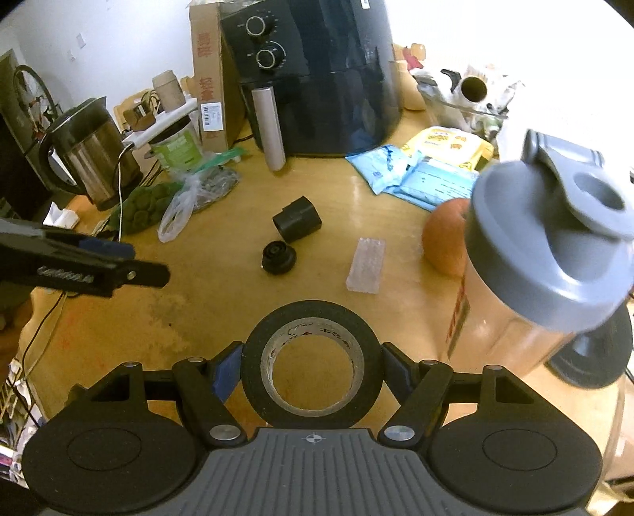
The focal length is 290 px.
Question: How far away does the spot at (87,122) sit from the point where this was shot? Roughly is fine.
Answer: 443 mm.

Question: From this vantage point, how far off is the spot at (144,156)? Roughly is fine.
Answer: 727 mm.

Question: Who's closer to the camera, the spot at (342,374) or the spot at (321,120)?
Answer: The spot at (342,374).

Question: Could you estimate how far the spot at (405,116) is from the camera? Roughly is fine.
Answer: 523 mm.

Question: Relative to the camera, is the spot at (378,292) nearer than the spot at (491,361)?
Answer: Nope.

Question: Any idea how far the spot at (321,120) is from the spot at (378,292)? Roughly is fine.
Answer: 281 mm.

